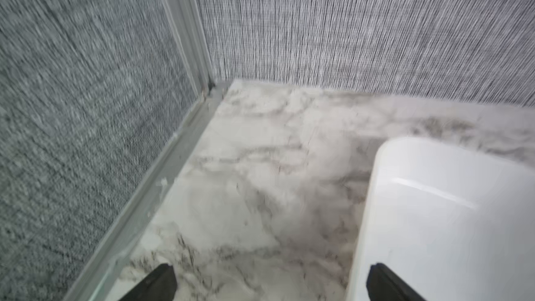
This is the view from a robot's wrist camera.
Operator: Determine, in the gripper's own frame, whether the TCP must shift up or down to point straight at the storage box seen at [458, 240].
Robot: down
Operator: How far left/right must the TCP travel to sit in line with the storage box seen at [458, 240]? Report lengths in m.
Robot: right by 0.208
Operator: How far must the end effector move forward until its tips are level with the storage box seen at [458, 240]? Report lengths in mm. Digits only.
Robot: 98
